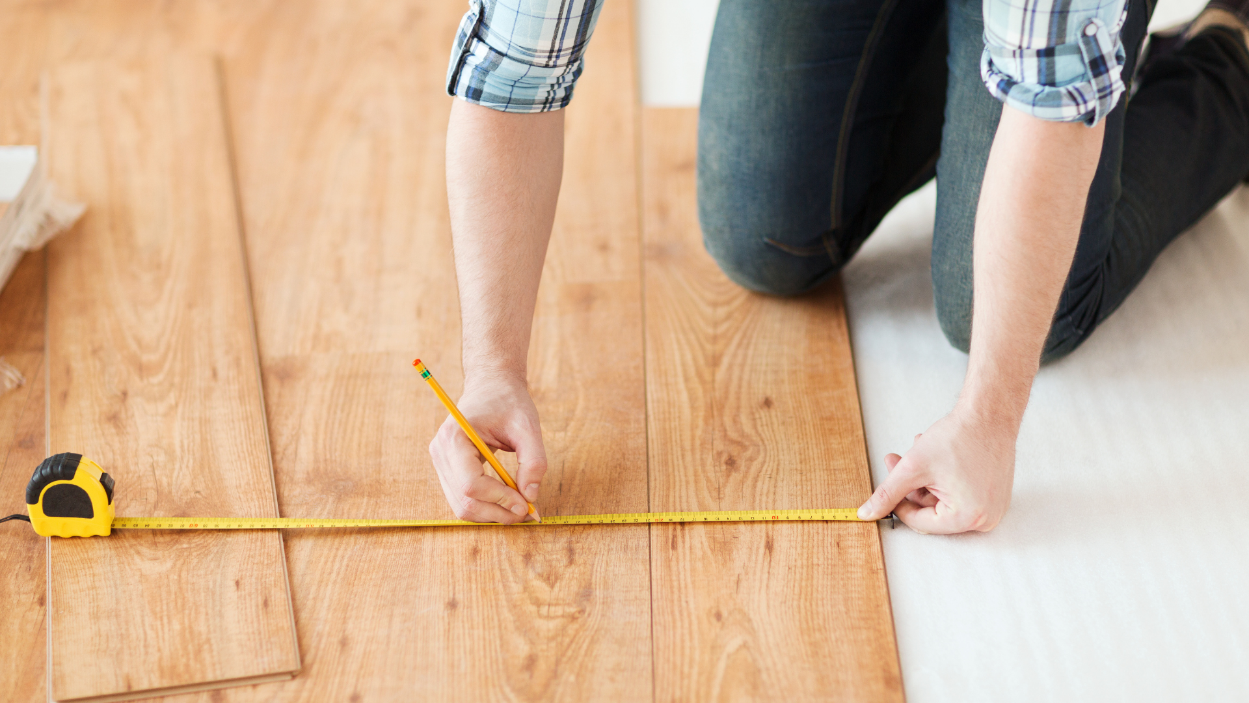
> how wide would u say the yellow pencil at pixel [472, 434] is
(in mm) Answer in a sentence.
The estimated width of the yellow pencil at pixel [472, 434] is 7 millimeters.
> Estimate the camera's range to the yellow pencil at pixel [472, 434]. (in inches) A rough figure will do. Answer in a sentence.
Measured from the camera, the yellow pencil at pixel [472, 434] is 43 inches away.
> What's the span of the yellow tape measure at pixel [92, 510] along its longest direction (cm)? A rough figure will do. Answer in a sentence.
From one end to the other, the yellow tape measure at pixel [92, 510] is roughly 67 centimeters.
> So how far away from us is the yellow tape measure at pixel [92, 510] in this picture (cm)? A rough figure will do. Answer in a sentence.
The distance between the lens and the yellow tape measure at pixel [92, 510] is 112 centimeters.
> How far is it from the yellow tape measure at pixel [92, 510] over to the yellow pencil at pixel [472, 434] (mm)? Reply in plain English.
Straight-line distance, the yellow tape measure at pixel [92, 510] to the yellow pencil at pixel [472, 434]: 314 millimeters.
